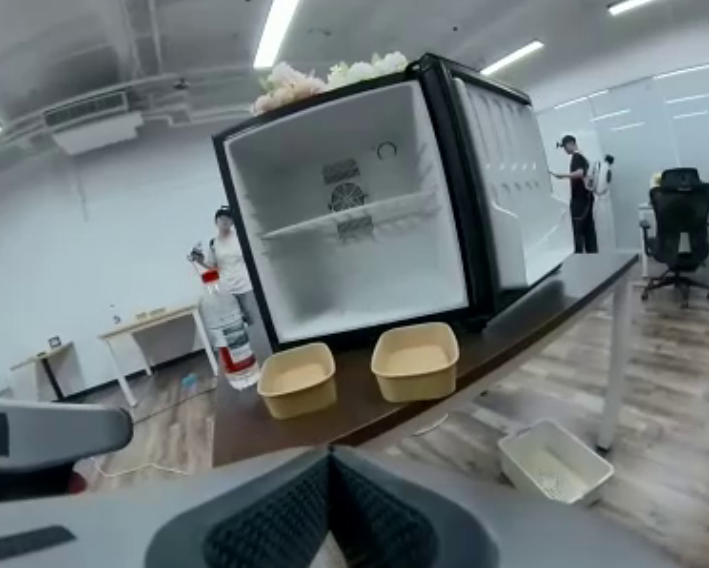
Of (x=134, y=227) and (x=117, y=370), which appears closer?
(x=117, y=370)

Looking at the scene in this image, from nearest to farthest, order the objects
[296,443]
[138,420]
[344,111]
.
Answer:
1. [296,443]
2. [344,111]
3. [138,420]

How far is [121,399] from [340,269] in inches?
127.47

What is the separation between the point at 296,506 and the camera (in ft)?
0.25

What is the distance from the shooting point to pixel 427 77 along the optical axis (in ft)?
1.42

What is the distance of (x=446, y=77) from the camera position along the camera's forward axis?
0.42 meters

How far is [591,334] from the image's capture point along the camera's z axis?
1.73 m

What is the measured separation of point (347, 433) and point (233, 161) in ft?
1.72

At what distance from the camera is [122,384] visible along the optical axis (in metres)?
2.19

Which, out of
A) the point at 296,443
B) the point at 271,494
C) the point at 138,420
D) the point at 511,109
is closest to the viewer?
the point at 271,494

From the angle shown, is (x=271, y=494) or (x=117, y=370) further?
(x=117, y=370)

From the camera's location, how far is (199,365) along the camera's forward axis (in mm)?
3027

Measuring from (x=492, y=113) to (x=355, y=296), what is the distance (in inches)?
20.85

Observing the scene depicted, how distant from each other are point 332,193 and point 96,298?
12.181 ft

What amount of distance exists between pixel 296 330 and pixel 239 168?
1.165ft

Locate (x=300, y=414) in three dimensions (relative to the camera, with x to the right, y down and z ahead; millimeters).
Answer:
(-76, 184, 375)

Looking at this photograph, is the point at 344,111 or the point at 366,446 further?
the point at 344,111

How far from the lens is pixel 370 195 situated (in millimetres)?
706

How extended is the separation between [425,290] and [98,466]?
241.0 centimetres

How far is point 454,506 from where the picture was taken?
60mm

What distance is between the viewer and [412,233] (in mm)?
718

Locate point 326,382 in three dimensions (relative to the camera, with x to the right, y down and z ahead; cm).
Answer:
(-3.8, 13.6, 38.2)

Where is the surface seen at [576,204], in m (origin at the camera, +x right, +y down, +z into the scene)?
(2.850, -1.056, 3.200)
